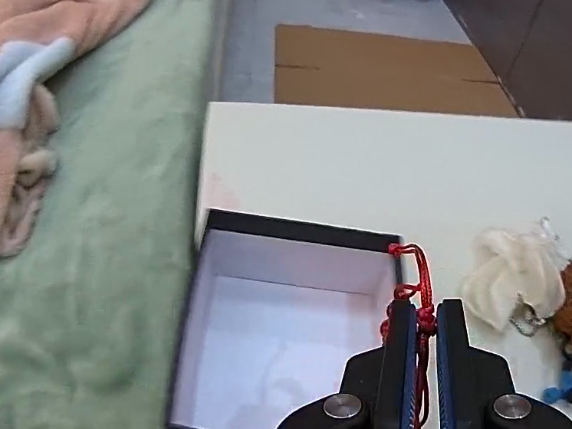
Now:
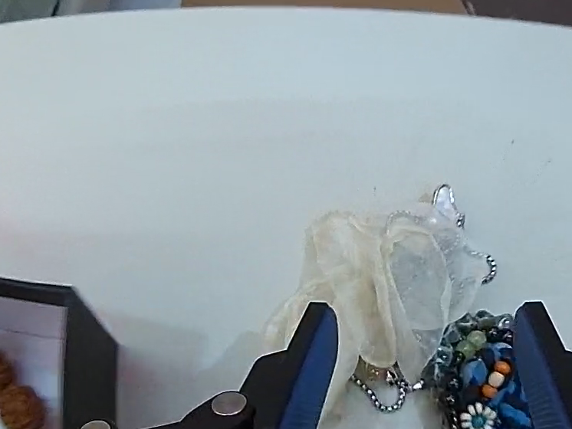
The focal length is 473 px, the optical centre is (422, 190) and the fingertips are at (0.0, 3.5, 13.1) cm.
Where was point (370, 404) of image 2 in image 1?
[518, 331]
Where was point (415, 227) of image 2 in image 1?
[536, 238]
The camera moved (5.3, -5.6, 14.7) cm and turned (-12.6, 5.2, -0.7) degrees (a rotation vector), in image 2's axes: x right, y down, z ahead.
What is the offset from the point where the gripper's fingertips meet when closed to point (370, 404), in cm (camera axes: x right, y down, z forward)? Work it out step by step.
Same point in image 1: (518, 331)
Lens distortion: noticeable, but triangulation still works here
Corrected for the turn = (518, 331) rotated by (12.6, -5.2, 0.7) degrees = (470, 223)
Shift in y = 223 - 404 = -181 px
Pixels from centre = 223 - 190 = 33 px
Depth = (focal length × move down - pixels from centre × move ahead) / shift = (473 × (-5.6) - 33 × 14.7) / (-181) = (-2648.8 - 485.1) / (-181) = -3133.9 / (-181) = 17.3 cm
Right of the camera ≈ -2.1 cm
Down from the camera ≈ 8.5 cm
Offset = (right, down, depth) - fingertips = (-2.1, 8.5, 17.3) - (0.0, 3.5, 13.1) = (-2.1, 5.0, 4.2) cm
Between the fingers? no
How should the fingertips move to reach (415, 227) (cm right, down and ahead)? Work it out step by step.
Same point in image 1: (536, 238)
Lens distortion: small
Corrected for the turn = (536, 238) rotated by (12.6, -5.2, 0.7) degrees = (491, 135)
Shift in y = 135 - 227 = -92 px
Pixels from centre = 135 - 190 = -55 px
Depth = (focal length × move down - pixels from centre × move ahead) / shift = (473 × (-5.6) - (-55) × 14.7) / (-92) = (-2648.8 - (-808.5)) / (-92) = -1840.3 / (-92) = 20.0 cm
Right of the camera = (x - centre x) × depth / focal length = (415 - 422) × 20.0 / 473 = -0.3 cm
Down from the camera = (y - centre y) × depth / focal length = (227 - 190) × 20.0 / 473 = 1.6 cm
Offset = (right, down, depth) - fingertips = (-0.3, 1.6, 20.0) - (0.0, 3.5, 13.1) = (-0.3, -1.9, 6.9) cm
Between the fingers? no
